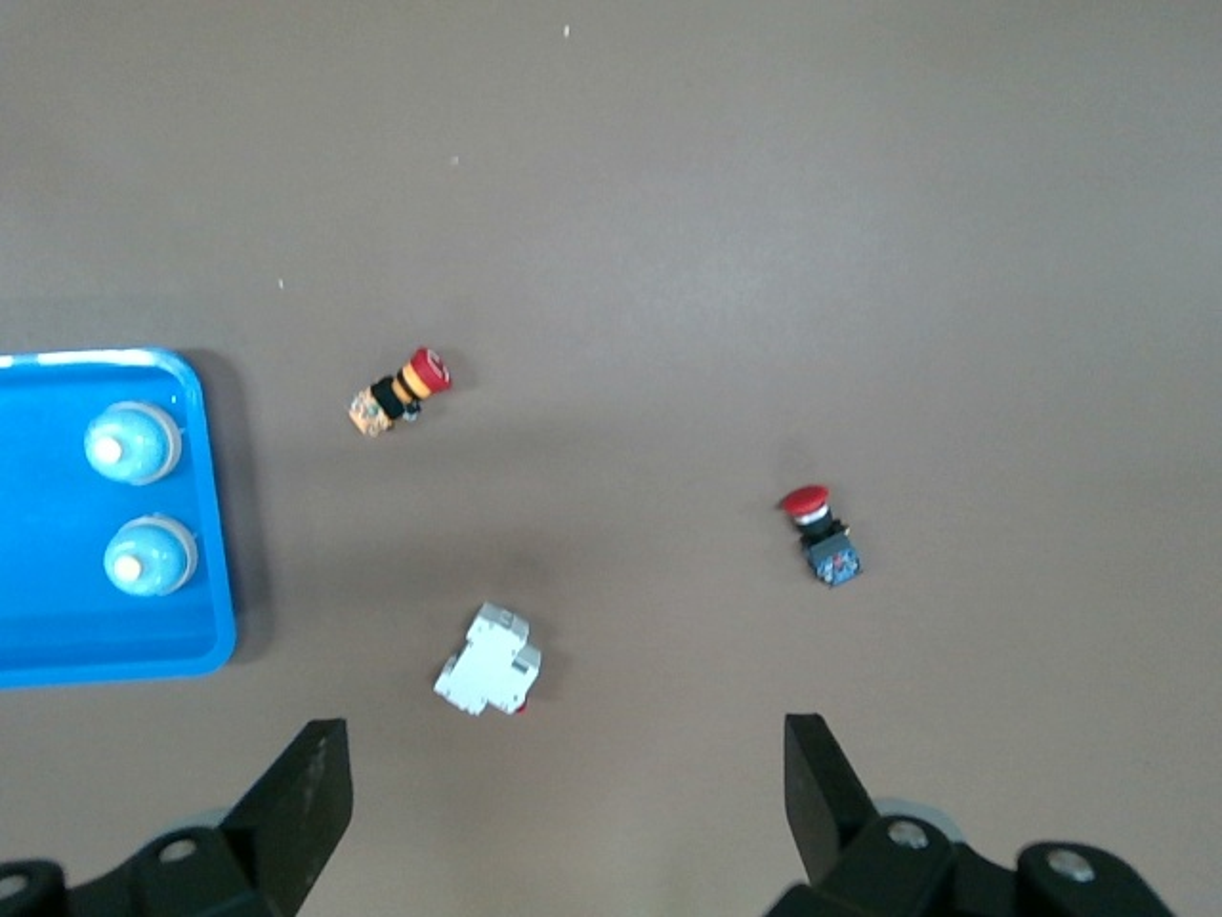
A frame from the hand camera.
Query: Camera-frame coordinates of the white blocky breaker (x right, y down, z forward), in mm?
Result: -98, 168, 596
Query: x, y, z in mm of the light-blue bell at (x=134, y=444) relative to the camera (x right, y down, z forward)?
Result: -365, -13, 557
